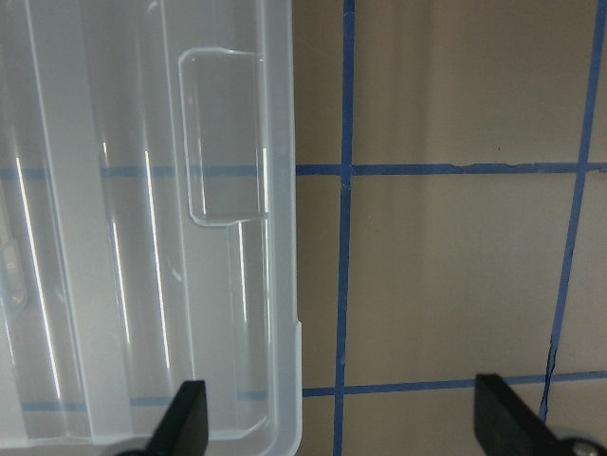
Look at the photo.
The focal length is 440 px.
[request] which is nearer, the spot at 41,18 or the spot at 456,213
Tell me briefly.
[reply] The spot at 41,18.
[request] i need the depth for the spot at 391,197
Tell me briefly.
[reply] Close to 42.8 centimeters.
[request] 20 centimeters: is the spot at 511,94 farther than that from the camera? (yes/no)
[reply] Yes.
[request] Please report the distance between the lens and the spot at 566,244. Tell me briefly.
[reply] I'd estimate 45.8 centimeters.
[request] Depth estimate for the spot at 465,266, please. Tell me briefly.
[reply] Maybe 45.4 centimeters.
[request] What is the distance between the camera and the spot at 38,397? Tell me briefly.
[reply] 44.6 centimeters, roughly.
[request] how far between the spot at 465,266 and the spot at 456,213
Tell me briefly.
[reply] 5.9 centimeters or so.
